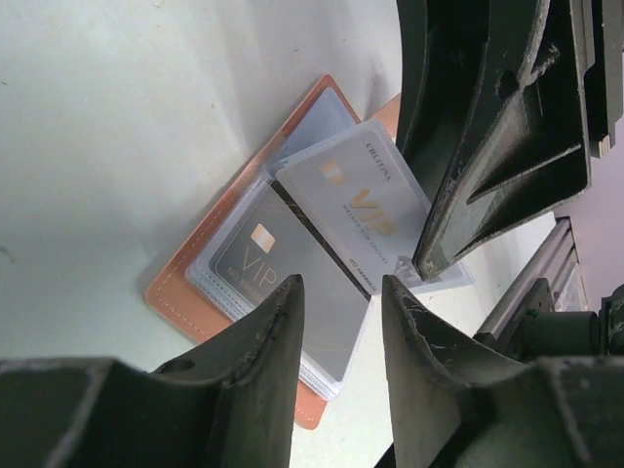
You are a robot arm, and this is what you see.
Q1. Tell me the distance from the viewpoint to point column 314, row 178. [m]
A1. 0.186 meters

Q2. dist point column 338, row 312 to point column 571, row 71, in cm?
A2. 13.9 centimeters

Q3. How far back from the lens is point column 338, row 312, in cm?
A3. 20.5 centimeters

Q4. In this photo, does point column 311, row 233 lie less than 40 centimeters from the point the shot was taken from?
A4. yes

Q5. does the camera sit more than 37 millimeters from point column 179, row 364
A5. yes

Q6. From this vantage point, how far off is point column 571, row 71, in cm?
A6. 13.8 centimeters

